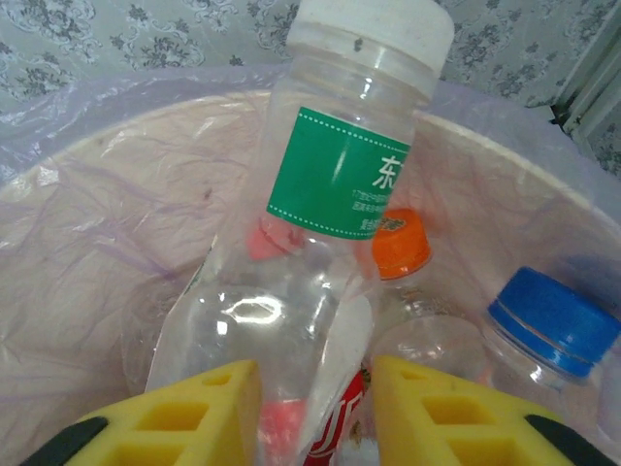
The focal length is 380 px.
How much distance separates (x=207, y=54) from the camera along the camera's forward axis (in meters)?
0.33

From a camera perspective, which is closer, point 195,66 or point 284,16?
point 284,16

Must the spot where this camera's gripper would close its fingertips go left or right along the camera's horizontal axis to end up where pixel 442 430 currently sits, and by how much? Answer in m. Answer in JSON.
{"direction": "right", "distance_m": 0.020}

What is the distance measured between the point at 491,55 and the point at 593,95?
0.439 ft

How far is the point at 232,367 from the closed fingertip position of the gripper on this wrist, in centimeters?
2.2

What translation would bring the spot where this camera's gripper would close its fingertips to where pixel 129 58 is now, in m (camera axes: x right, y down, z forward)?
(-0.159, -0.187, 0.232)

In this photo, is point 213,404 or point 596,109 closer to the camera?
point 213,404

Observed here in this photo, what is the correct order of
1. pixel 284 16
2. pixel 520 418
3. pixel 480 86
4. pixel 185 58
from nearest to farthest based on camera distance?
pixel 520 418 < pixel 284 16 < pixel 185 58 < pixel 480 86

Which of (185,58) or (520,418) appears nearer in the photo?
(520,418)

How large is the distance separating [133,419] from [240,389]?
2.0 centimetres

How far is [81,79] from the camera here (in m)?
0.34

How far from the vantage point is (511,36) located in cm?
36.2

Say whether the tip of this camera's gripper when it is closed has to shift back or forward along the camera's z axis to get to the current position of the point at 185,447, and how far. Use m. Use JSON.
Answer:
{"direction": "back", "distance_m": 0.037}

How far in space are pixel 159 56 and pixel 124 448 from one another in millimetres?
345

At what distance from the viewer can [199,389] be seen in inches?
2.91

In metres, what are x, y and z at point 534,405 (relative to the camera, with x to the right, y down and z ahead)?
(0.039, 0.030, 0.066)

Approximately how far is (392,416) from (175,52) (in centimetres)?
34.5

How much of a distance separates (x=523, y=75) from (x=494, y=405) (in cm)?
45.0

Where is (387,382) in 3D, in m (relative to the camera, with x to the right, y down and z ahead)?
(0.016, 0.031, 0.078)

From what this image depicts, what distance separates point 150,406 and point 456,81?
1.420 ft

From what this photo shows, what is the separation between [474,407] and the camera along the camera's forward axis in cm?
6.9

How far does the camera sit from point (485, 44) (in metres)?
0.37

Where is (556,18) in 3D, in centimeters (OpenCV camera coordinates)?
(22.9, -20.1, 35.1)

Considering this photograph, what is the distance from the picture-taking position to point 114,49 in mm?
316

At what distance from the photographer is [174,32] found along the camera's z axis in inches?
12.16

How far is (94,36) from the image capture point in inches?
11.87

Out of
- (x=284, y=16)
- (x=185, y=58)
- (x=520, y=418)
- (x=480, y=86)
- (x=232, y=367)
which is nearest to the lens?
(x=520, y=418)
